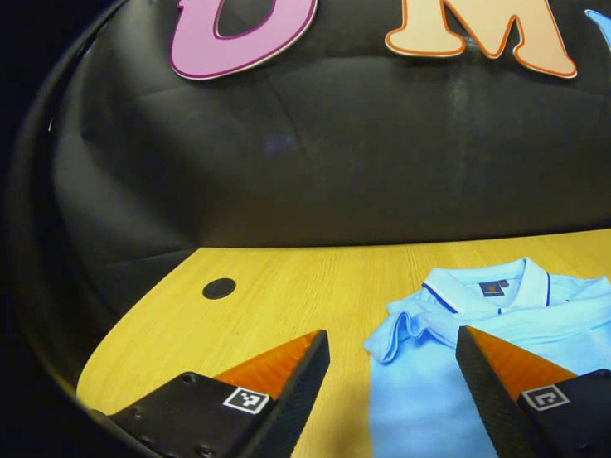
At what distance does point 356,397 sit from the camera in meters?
0.170

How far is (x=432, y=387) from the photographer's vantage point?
6.17 inches

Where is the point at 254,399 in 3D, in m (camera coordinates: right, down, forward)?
(-0.024, 0.065, 0.074)

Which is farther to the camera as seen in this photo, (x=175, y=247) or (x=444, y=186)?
(x=175, y=247)

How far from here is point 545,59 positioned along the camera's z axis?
19.0 cm

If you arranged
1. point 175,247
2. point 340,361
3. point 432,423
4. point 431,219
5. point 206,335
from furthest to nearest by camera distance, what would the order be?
point 175,247
point 431,219
point 206,335
point 340,361
point 432,423

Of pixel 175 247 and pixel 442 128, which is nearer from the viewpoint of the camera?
pixel 442 128

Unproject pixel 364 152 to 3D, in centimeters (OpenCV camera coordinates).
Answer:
(7.6, -11.9, 34.4)

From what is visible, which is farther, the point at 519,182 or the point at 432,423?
the point at 519,182

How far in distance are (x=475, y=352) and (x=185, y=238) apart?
0.510m

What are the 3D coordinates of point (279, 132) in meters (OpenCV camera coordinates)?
(-0.045, -0.155, 0.359)

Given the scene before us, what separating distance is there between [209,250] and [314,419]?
1.279 ft

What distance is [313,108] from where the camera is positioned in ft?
1.092

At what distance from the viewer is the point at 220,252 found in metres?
0.469

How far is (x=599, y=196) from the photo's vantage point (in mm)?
254

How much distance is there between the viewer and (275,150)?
14.67 inches

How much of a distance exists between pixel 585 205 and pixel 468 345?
1.476ft

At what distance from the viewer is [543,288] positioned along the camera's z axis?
20.4 centimetres

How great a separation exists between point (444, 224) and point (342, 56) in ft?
1.054

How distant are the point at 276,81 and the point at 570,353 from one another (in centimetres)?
50.4

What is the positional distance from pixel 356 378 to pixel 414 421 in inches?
2.63

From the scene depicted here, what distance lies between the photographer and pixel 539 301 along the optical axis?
7.52 inches

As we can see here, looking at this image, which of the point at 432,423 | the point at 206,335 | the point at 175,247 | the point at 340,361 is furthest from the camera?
the point at 175,247
